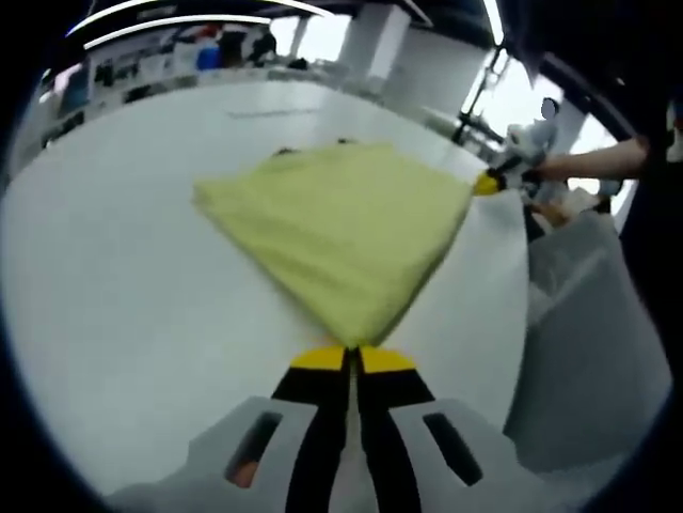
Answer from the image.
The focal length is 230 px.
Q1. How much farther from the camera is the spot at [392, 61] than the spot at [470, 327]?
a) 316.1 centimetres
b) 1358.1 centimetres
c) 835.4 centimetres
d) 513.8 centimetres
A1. a

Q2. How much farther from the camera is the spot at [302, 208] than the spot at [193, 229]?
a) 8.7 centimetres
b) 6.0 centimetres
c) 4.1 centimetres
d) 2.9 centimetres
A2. c

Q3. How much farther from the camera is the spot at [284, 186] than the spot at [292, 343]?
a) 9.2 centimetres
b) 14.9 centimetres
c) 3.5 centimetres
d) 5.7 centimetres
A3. a

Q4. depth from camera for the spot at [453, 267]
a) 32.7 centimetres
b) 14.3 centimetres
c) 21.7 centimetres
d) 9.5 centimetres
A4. c

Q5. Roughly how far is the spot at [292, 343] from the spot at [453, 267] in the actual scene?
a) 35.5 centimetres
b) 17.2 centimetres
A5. b

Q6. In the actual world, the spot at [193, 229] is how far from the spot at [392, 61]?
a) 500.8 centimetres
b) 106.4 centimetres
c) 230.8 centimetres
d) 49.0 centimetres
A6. a

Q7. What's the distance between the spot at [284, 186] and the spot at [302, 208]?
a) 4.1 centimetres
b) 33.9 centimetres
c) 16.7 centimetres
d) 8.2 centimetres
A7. a

